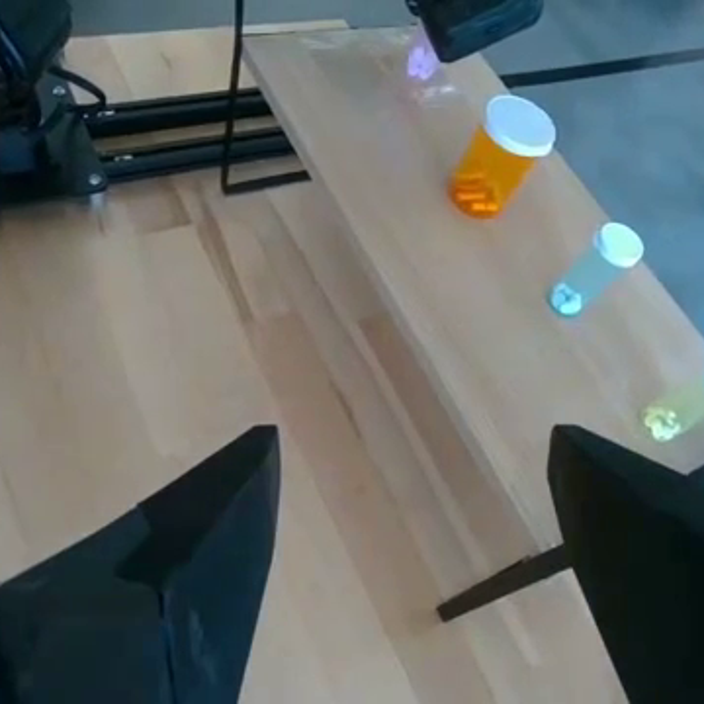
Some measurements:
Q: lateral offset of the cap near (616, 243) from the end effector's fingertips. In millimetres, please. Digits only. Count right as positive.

+141

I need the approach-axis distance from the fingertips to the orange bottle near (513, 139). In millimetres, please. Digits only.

294

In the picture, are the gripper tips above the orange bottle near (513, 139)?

no

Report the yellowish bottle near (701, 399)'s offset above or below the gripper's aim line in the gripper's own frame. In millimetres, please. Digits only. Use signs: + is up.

-88

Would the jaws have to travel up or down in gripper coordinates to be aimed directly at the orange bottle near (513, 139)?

up

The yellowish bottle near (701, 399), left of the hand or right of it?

right

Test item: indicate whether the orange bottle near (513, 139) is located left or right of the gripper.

right

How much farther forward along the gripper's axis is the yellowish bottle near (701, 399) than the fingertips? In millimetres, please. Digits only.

208

